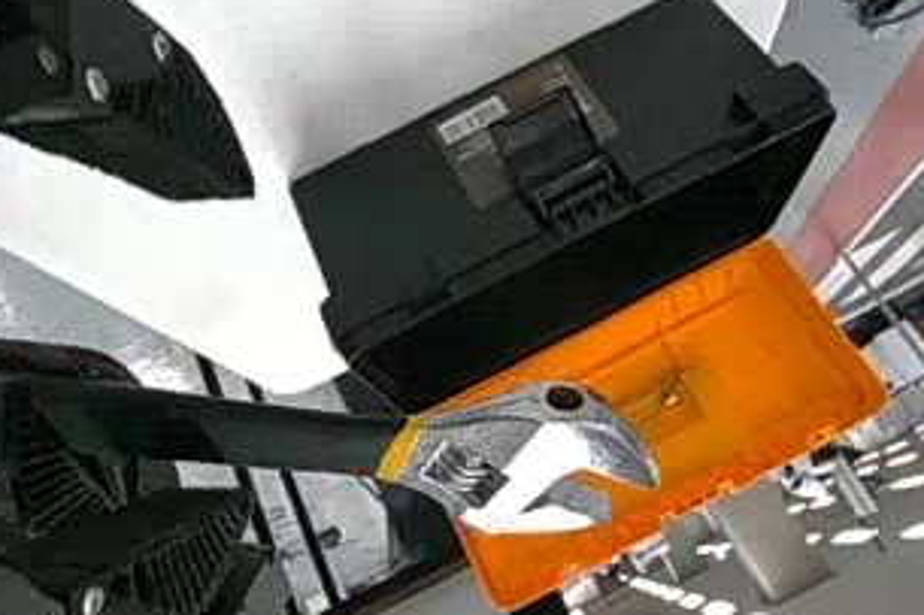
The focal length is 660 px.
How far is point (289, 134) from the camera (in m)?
0.423
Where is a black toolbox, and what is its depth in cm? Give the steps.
Position in the image: (610, 168)
Edge pixels: (324, 313), (806, 72)
Apparent size = √((806 − 324)² + (313 − 72)²) = 539 px
True size ≈ 34.0 cm
Depth = focal length × true size / apparent size = 660 × 34.0 / 539 = 41.6 cm
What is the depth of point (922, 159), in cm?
365.7
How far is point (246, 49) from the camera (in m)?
0.357
